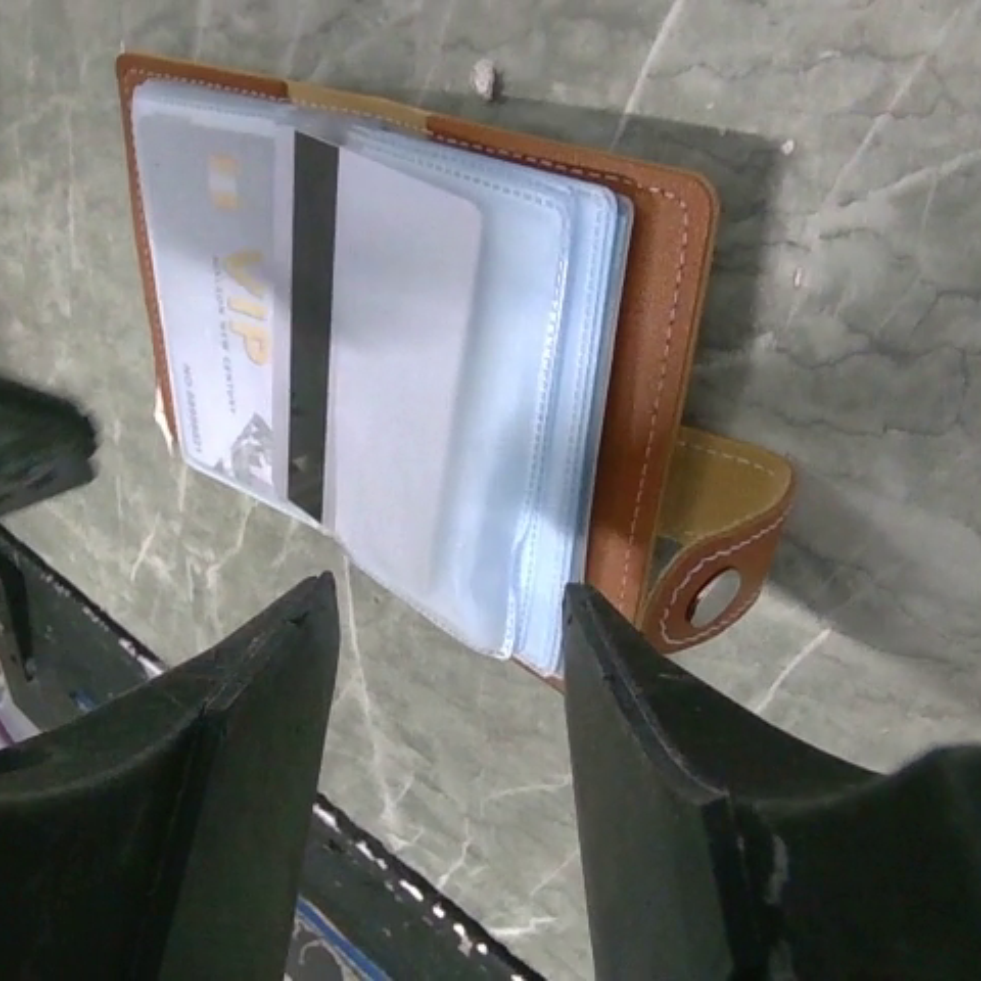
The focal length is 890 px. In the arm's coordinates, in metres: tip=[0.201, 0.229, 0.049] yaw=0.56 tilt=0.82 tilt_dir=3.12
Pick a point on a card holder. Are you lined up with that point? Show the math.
Card holder: at (671, 491)
Going straight down, the gripper lands at: (531, 546)
Gap right in the picture ≈ 0.023 m
Gap up in the picture ≈ 0.016 m
Picture right, in the arm's axes = (cos(yaw), sin(yaw)) = (cos(0.56), sin(0.56)) = (0.847, 0.531)
Picture up, in the arm's axes = (-sin(yaw), cos(yaw)) = (-0.531, 0.847)
Move = gap right × picture right + gap up × picture up = 0.023 × (0.847, 0.531) + 0.016 × (-0.531, 0.847) = (0.011, 0.026) m
Target = tip + move = (0.201, 0.229) + (0.011, 0.026) = (0.212, 0.255) m
Length of the move = √(0.011² + 0.026²) = 0.028 m
Lined up (within 0.02 m)? 0.028 ≥ 0.02, so no
